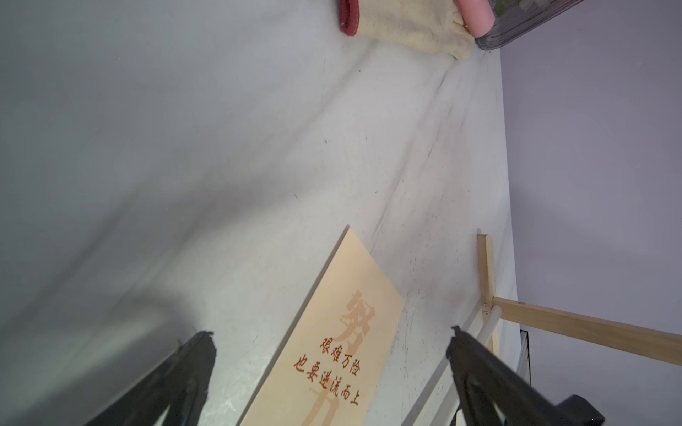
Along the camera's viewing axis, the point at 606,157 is 46 cm out.
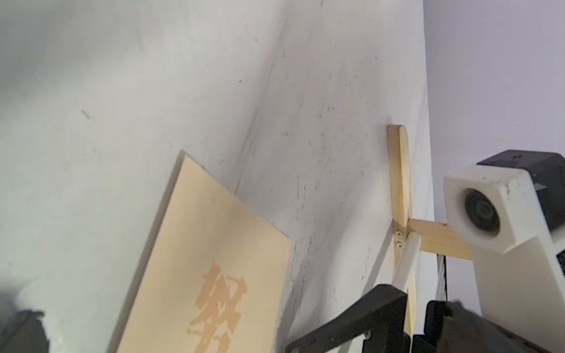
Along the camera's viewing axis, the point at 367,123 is 32 cm out.
